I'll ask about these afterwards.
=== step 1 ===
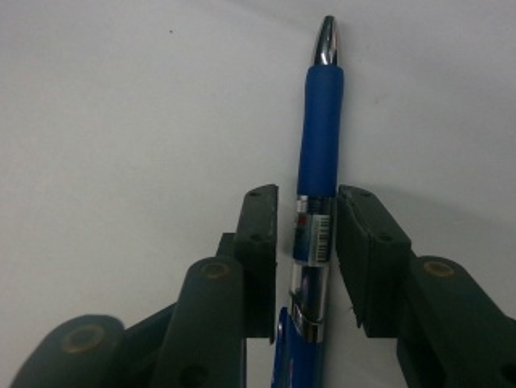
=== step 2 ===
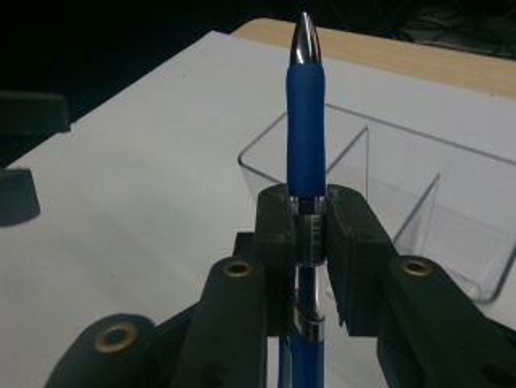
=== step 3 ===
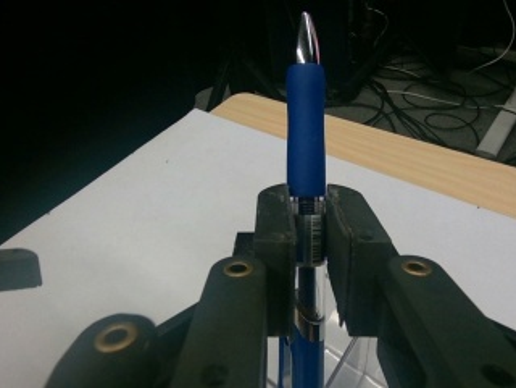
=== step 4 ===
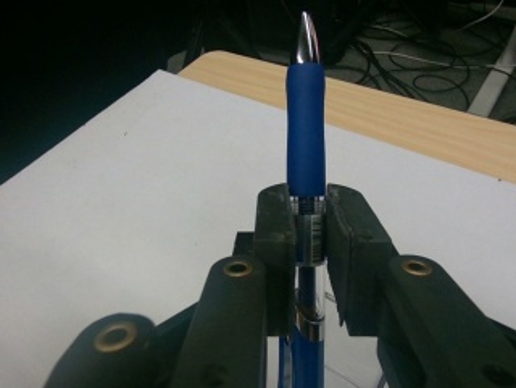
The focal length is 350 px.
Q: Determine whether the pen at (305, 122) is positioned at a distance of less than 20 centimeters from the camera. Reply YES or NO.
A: YES
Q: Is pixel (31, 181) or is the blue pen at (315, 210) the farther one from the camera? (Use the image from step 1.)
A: Between pixel (31, 181) and the blue pen at (315, 210), the one lying at greater depth is pixel (31, 181).
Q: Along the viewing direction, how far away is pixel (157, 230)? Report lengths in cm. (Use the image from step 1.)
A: In camera coordinates, pixel (157, 230) has a depth of 12.8 centimeters.
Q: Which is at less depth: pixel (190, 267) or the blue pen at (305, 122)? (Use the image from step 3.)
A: Of pixel (190, 267) and the blue pen at (305, 122), the one in front from the camera's view is the blue pen at (305, 122).
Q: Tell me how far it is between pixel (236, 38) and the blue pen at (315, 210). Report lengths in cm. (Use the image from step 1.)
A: Pixel (236, 38) and the blue pen at (315, 210) are 6.7 centimeters apart.
